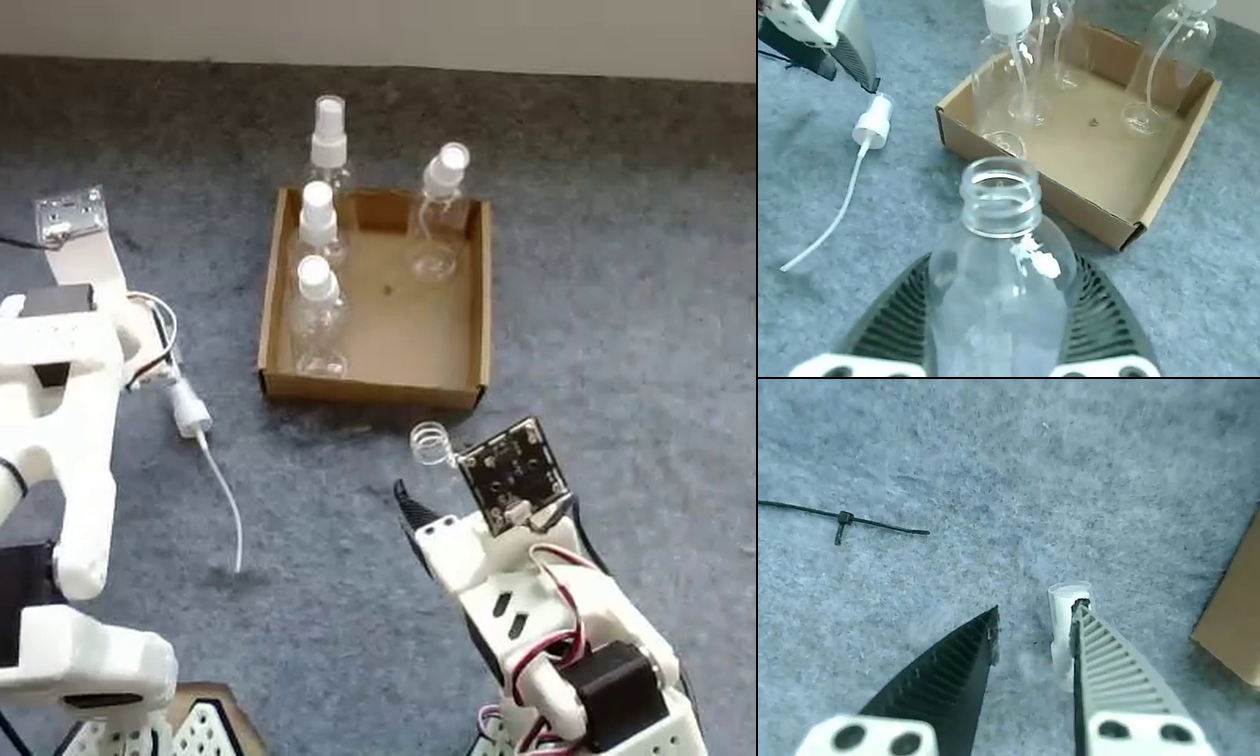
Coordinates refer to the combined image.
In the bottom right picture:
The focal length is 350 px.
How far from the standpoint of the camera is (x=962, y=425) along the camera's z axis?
13.8 cm

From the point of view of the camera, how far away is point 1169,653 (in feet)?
0.514

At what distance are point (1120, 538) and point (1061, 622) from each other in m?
0.043

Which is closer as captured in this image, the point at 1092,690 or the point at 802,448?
the point at 1092,690

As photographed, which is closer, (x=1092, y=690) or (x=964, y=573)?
(x=1092, y=690)

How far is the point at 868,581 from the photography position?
152 millimetres

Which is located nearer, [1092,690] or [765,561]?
[1092,690]

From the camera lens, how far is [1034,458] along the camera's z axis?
140 millimetres

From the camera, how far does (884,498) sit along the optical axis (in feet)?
0.475

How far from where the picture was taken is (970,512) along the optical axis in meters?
0.145

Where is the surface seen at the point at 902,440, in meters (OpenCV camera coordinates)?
(-0.042, -0.050, 0.140)

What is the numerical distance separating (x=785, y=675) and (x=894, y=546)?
0.080 metres

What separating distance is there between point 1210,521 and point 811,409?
0.165m

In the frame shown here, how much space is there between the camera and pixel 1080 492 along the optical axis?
5.62 inches

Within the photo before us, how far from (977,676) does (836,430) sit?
109 millimetres

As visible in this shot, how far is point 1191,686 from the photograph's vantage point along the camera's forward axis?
0.524 feet

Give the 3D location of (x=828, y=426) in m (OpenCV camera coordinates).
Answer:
(-0.071, -0.055, 0.139)

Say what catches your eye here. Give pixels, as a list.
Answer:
- black cable tie (844,518)
